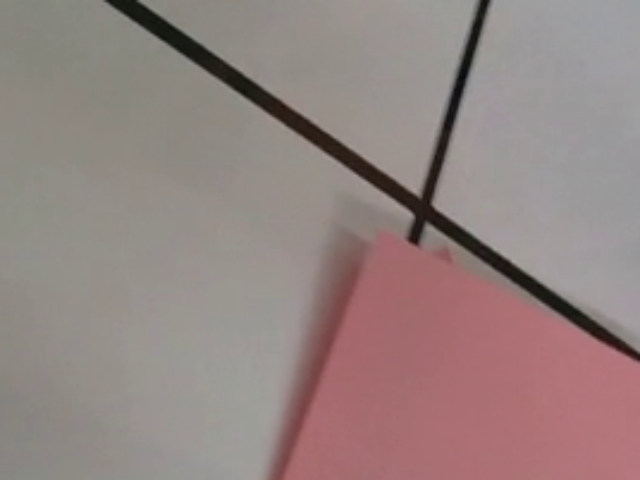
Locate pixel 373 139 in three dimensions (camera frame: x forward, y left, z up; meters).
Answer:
(0.196, -0.011, 0.021)

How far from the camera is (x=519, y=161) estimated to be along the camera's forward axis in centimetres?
22.3

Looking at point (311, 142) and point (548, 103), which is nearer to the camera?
point (311, 142)

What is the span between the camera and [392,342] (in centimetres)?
19.2

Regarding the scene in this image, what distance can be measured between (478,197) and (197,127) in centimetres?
7.2

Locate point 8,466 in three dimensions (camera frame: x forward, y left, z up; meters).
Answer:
(0.142, 0.048, -0.035)

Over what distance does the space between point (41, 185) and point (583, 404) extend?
0.447ft

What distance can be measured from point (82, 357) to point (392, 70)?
0.093 m

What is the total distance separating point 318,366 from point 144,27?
7.1 cm

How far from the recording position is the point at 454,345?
0.662 feet

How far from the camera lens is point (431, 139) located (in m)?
0.207

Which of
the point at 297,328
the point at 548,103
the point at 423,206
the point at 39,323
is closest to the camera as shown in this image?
the point at 39,323

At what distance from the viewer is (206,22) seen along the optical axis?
17.5 cm

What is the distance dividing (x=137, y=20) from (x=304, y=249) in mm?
53

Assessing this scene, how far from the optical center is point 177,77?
170 millimetres

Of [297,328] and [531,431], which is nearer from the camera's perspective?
[297,328]

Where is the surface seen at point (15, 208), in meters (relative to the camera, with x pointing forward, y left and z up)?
(0.148, 0.049, 0.005)

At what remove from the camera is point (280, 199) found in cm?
18.0

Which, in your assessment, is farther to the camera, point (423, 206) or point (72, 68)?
point (423, 206)

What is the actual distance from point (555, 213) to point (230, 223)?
0.091 meters

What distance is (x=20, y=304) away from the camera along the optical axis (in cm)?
14.6

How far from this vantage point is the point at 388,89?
0.201m

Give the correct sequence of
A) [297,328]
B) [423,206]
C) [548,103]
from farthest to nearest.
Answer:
1. [548,103]
2. [423,206]
3. [297,328]
